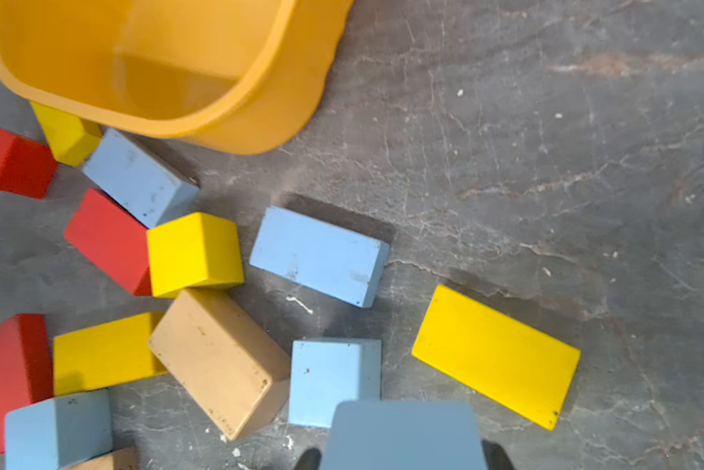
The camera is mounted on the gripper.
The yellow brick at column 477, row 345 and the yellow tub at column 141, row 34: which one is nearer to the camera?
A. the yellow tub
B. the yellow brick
B
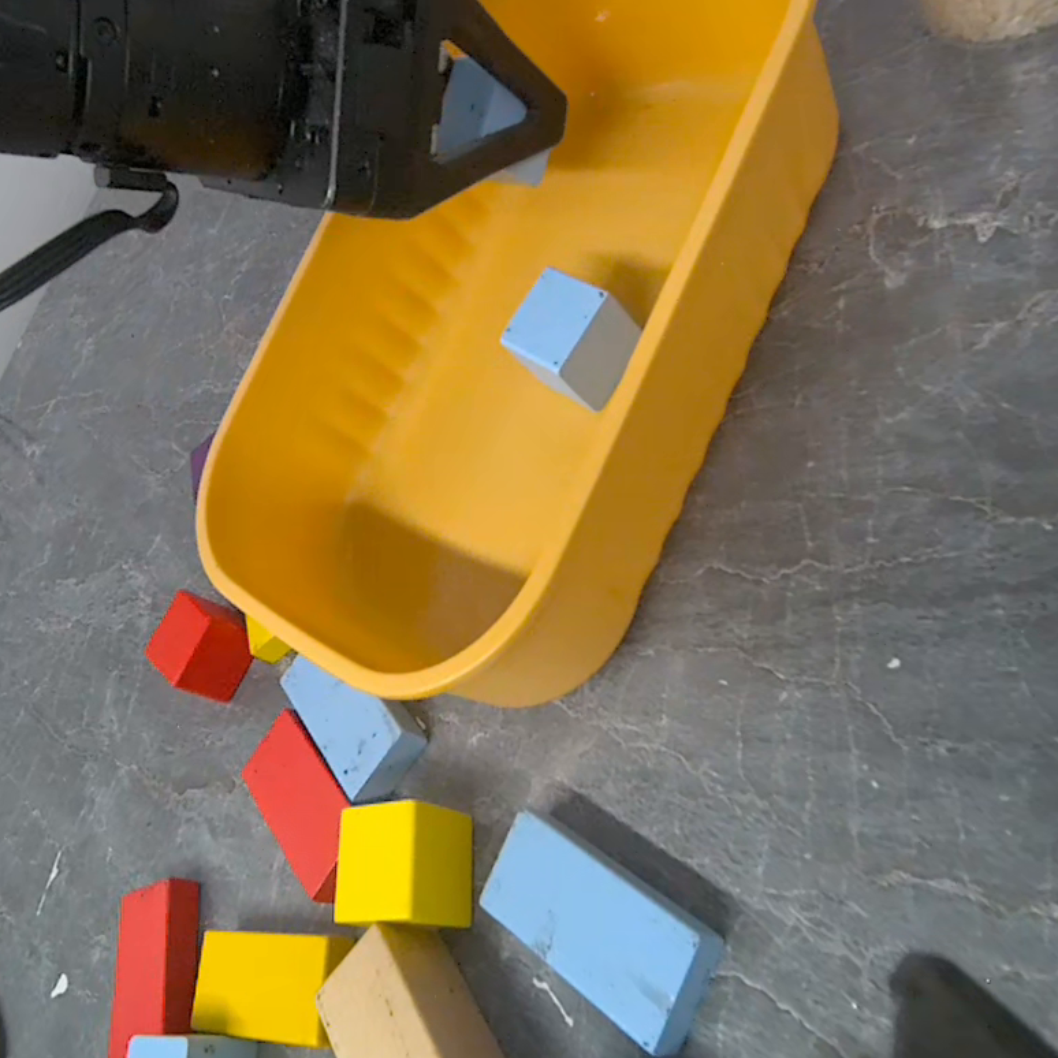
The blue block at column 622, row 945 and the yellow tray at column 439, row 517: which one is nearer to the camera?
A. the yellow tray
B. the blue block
B
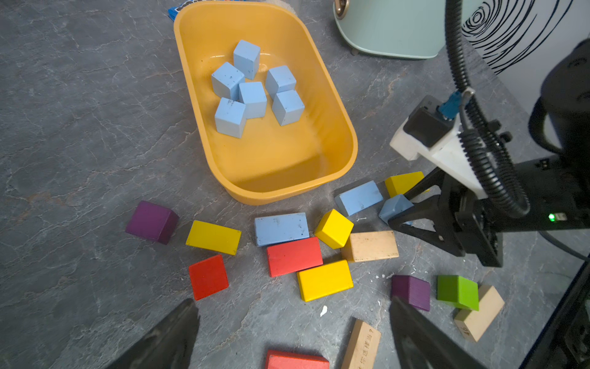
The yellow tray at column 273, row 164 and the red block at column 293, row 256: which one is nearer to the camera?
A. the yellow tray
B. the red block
B
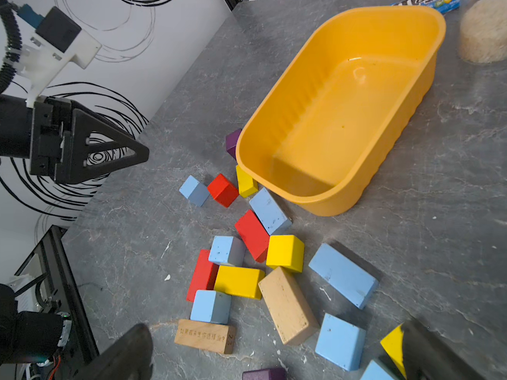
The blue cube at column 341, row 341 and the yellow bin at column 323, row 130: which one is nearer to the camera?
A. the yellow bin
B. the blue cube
B
